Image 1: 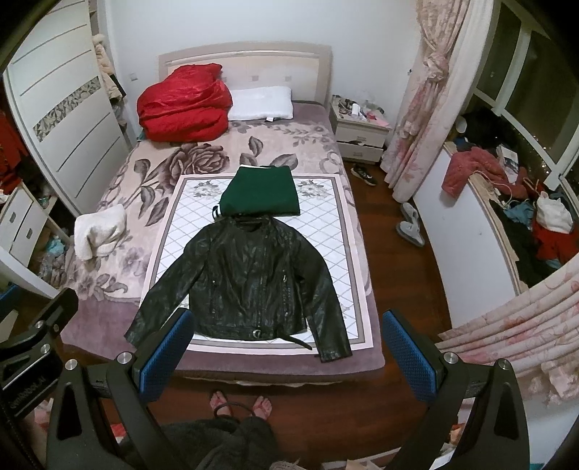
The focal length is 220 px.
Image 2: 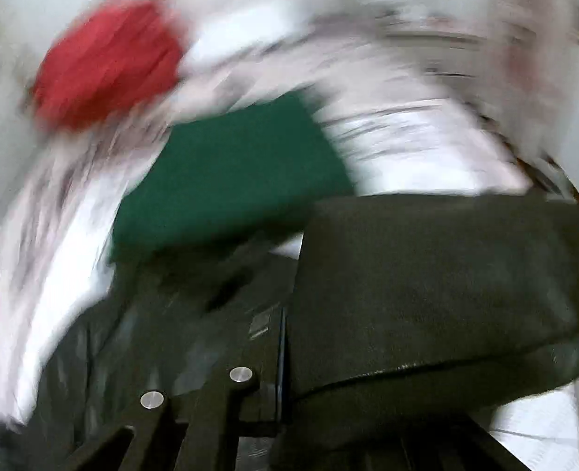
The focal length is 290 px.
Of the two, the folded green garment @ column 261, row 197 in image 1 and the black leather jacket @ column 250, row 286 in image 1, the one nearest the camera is the black leather jacket.
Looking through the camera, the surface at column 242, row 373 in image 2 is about 3 inches away.
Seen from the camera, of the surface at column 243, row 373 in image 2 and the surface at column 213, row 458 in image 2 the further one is the surface at column 243, row 373 in image 2.
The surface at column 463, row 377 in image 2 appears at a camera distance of 2 inches.
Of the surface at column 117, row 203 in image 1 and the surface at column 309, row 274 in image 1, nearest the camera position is the surface at column 309, row 274 in image 1.
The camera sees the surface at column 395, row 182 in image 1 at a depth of 62 inches.
